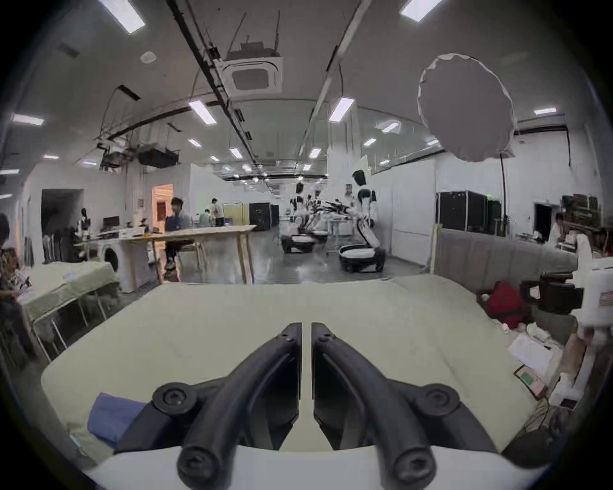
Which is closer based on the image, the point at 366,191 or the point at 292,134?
the point at 366,191

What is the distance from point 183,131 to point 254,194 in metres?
4.696

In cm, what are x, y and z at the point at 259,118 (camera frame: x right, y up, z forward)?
(-192.8, 518.9, 609.5)

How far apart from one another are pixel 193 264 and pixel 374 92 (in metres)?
7.055

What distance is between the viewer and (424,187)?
2.411 m

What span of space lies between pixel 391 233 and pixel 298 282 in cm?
207.9

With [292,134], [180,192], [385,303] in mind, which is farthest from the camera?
[292,134]

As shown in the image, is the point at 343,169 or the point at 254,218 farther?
the point at 254,218

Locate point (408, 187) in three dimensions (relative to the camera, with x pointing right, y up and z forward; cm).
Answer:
(176.1, 100.3, 272.6)

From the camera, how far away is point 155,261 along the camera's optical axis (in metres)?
2.152

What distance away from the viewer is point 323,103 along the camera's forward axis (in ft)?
16.713

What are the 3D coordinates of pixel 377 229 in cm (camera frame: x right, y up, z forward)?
(150.9, 35.3, 368.9)

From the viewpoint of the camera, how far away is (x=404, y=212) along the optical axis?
9.535ft

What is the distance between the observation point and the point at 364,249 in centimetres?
260.0

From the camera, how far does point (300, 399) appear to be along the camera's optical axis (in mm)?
338

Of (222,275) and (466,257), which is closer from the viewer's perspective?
(466,257)

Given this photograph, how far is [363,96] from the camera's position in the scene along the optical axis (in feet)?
15.027

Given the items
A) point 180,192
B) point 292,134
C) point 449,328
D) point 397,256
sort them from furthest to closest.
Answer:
point 292,134, point 180,192, point 397,256, point 449,328

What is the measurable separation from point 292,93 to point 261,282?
594.3 cm

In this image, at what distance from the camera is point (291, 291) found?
39.45 inches

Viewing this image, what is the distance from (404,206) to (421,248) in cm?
82.0

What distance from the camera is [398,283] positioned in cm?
105.3

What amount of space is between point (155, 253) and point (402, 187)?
425.6cm
